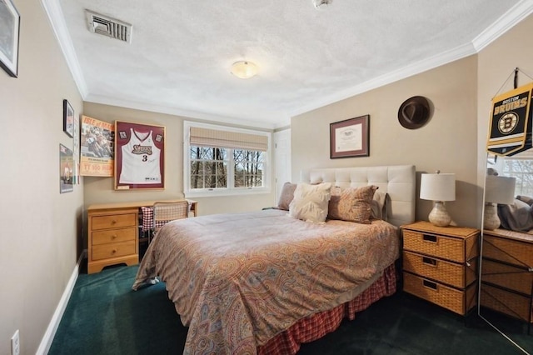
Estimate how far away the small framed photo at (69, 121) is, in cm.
231.2
